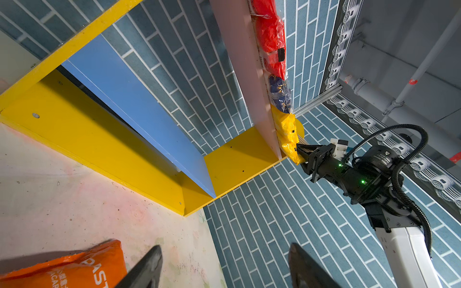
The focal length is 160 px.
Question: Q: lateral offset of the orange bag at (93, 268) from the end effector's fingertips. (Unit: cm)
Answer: Around 18.1 cm left.

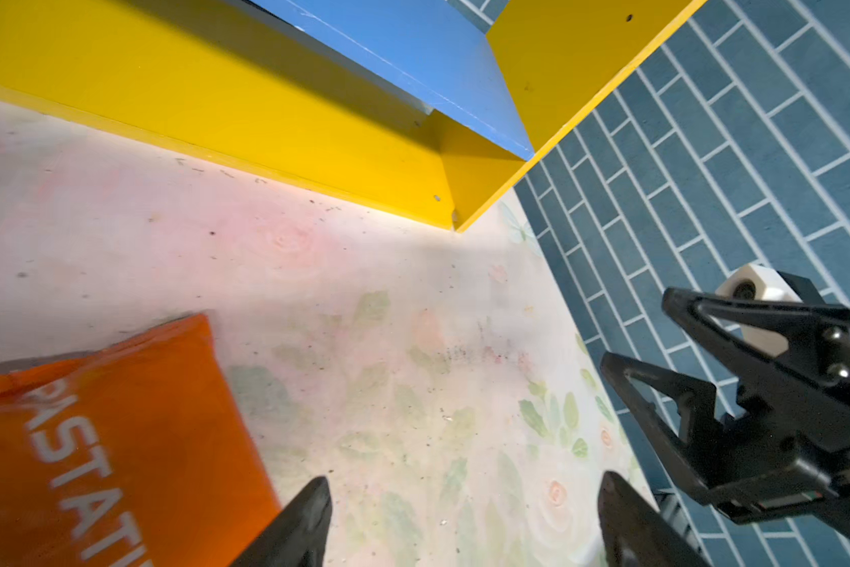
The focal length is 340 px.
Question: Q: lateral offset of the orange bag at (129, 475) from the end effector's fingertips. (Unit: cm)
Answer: Around 14.8 cm left.

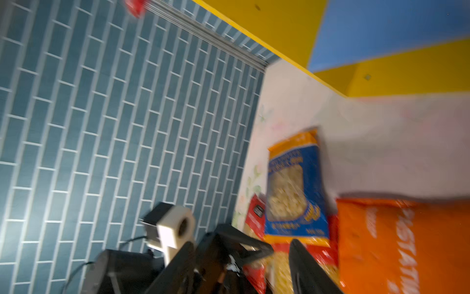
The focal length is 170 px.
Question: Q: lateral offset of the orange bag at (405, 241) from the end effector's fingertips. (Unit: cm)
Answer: Around 23.2 cm right.

